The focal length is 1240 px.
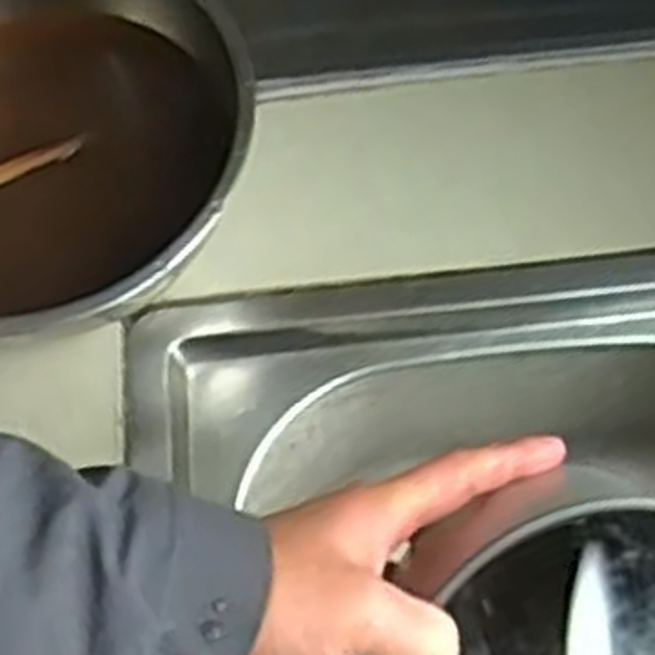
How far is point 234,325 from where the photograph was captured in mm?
641

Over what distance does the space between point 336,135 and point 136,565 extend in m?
0.326

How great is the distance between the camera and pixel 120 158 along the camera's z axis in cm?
64.0

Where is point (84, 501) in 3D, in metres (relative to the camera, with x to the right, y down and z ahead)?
(-0.076, 0.054, 0.395)

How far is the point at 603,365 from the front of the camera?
2.125 ft

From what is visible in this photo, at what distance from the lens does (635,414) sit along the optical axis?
25.95 inches

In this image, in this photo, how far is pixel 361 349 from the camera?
0.641 meters

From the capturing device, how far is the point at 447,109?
66.9 cm

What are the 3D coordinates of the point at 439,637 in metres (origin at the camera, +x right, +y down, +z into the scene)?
(0.038, 0.102, 0.425)

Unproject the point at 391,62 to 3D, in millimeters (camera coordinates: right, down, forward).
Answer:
(35, -146, 673)

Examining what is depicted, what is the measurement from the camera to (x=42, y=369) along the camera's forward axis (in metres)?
0.620

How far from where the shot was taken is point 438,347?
2.108 ft

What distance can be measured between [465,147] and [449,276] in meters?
0.075

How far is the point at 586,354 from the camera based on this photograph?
0.646 m
